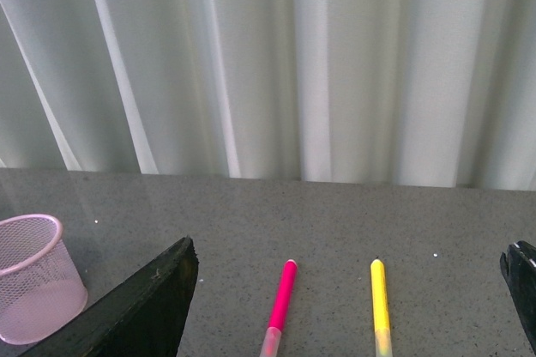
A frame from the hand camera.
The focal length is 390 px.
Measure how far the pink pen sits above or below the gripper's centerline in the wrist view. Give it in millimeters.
down 266 millimeters
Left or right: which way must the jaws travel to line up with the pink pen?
left
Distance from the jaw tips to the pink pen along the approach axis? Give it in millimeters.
152 millimeters
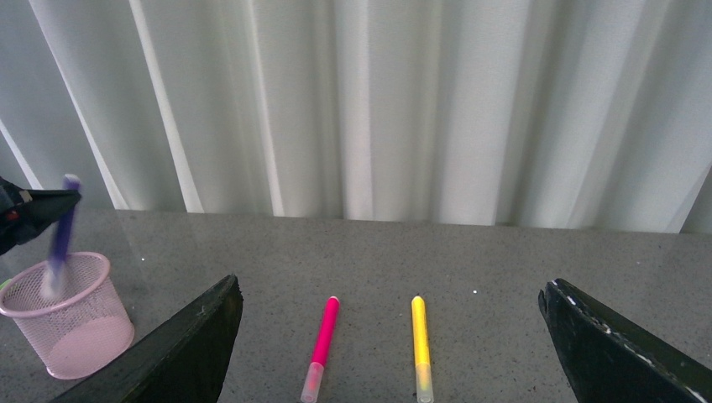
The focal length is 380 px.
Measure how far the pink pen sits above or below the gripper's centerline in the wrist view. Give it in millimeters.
down 265 millimeters
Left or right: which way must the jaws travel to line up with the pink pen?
left
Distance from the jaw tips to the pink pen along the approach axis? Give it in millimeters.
190 millimeters
